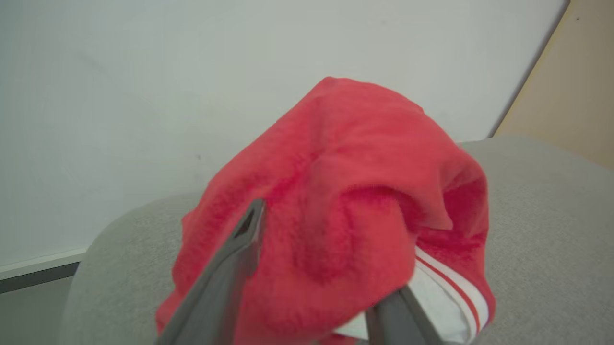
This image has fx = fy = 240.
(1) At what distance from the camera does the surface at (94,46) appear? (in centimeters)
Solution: 31.2 centimeters
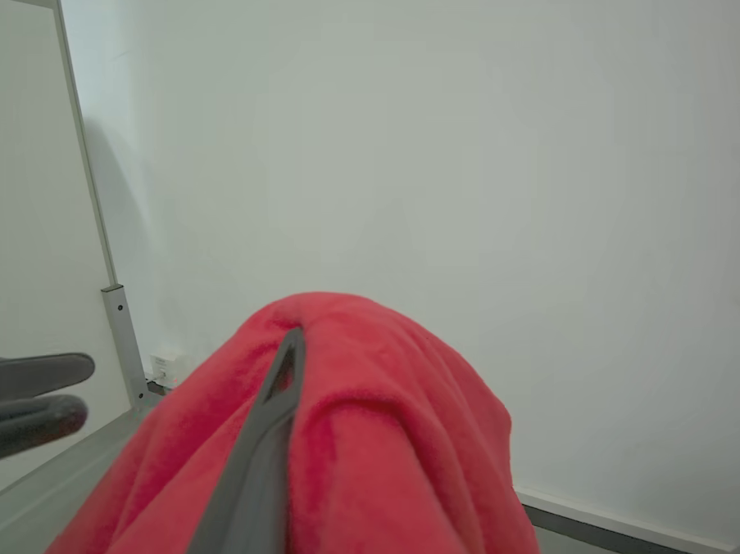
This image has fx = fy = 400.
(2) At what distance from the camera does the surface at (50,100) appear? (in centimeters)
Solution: 52.8 centimeters
